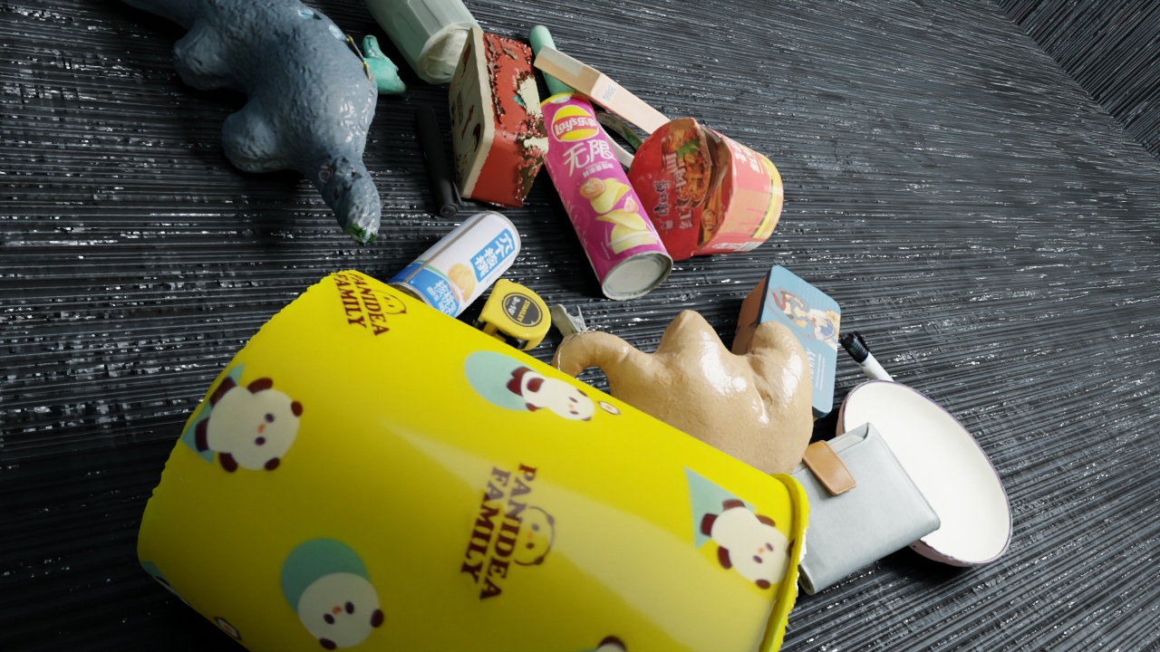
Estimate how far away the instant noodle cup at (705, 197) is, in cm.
83.8
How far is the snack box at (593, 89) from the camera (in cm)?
88.8
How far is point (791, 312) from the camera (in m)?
0.755
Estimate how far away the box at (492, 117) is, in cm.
78.6
